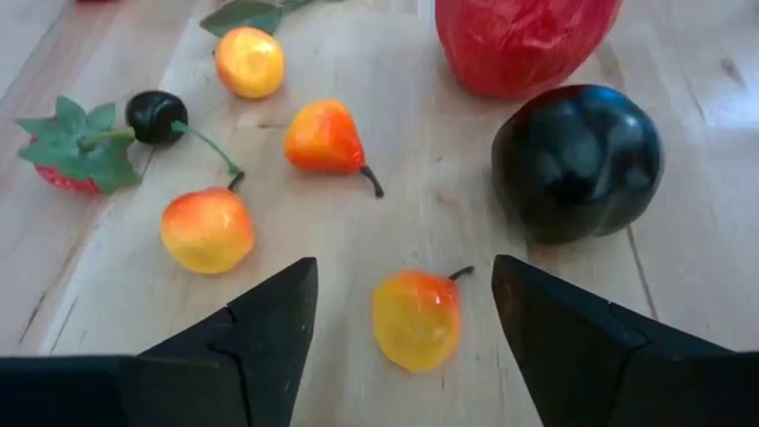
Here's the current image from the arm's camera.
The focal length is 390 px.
To bring the plum at 578,160 to the small orange-yellow fruit at 415,319, is the motion to the right or to the left in the image?
Left.

In the camera frame, which vertical direction should the end effector take to move away from the plum at 578,160: up or down?
Down.

As seen in the frame, should the small orange-yellow fruit at 415,319 be carried up or down to reach the plum at 578,160?
Up.

